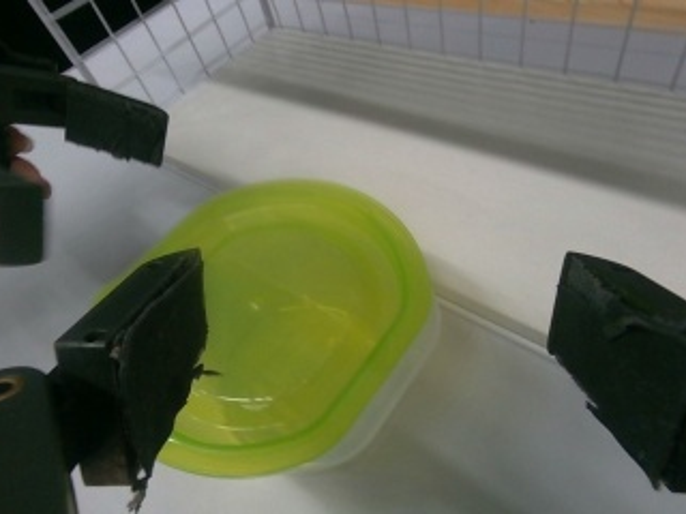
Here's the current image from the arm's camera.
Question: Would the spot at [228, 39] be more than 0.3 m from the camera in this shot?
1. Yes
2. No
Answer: 1

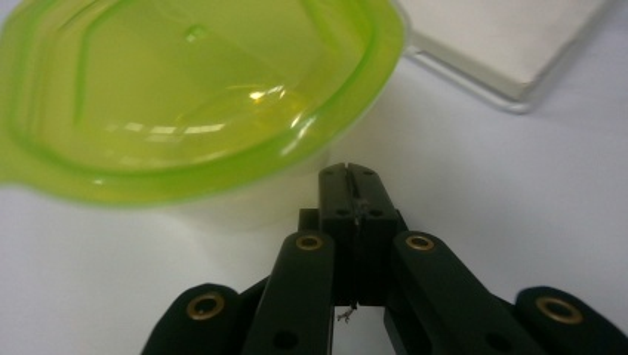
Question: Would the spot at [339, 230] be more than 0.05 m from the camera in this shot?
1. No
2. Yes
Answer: 2

